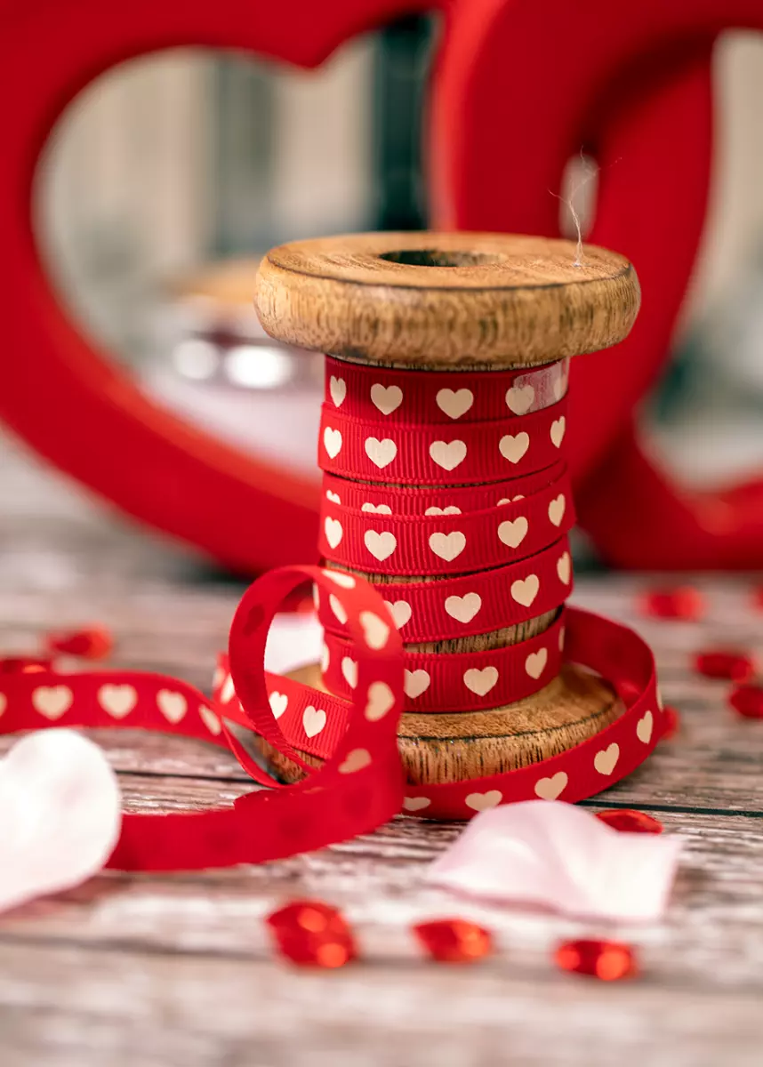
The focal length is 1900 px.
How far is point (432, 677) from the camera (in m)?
0.294
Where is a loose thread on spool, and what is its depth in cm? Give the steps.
Location: (571, 203)
Edge pixels: (573, 266), (582, 146)
Span in the image = √((582 − 573)² + (266 − 146)²) = 120 px
Physical span ≈ 2.0 cm
Distance = focal length × physical span ÷ span in the image = 1900 × 2.0 ÷ 120 = 31.7 cm
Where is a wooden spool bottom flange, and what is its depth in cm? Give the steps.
Location: (482, 731)
Edge pixels: (255, 750), (620, 711)
Span in the image = √((620 − 255)² + (750 − 711)²) = 367 px
Physical span ≈ 5.7 cm
Distance = focal length × physical span ÷ span in the image = 1900 × 5.7 ÷ 367 = 29.5 cm
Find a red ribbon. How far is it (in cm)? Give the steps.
Location: (473, 598)
Edge pixels: (324, 626), (571, 580)
Span in the image = √((571 − 324)² + (626 − 580)²) = 251 px
Physical span ≈ 3.9 cm
Distance = focal length × physical span ÷ span in the image = 1900 × 3.9 ÷ 251 = 29.5 cm
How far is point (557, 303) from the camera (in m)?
0.271
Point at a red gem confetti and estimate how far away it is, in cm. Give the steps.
Location: (313, 934)
Edge pixels: (268, 916), (357, 954)
Span in the image = √((357 − 268)² + (954 − 916)²) = 97 px
Physical span ≈ 1.3 cm
Distance = focal length × physical span ÷ span in the image = 1900 × 1.3 ÷ 97 = 25.5 cm
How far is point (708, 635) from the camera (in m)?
0.377
